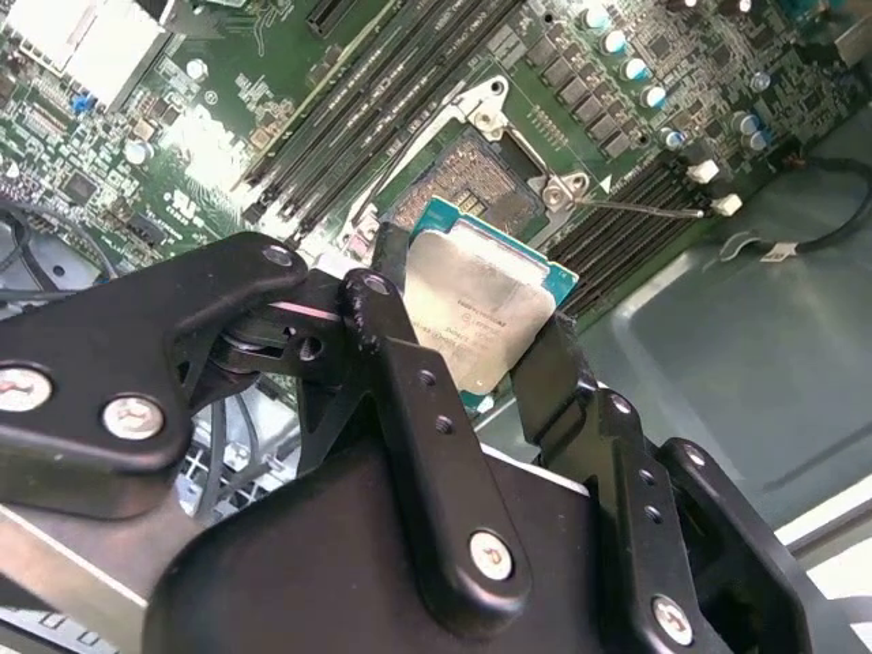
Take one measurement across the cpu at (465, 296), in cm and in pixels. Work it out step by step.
Physical size ~ 4.2 cm
Edge pixels: (407, 251), (528, 345)
Size in the image = sqrt((528 - 407)**2 + (345 - 251)**2) = 153 px
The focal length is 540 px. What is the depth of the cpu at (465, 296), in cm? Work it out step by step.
Distance = focal length * physical size / size in the image = 540 * 4.2 / 153 = 14.8 cm
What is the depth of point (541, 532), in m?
0.079
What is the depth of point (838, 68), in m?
0.226
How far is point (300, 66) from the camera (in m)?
0.223
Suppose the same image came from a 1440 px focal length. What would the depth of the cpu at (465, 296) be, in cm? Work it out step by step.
Distance = focal length * physical size / size in the image = 1440 * 4.2 / 153 = 39.5 cm
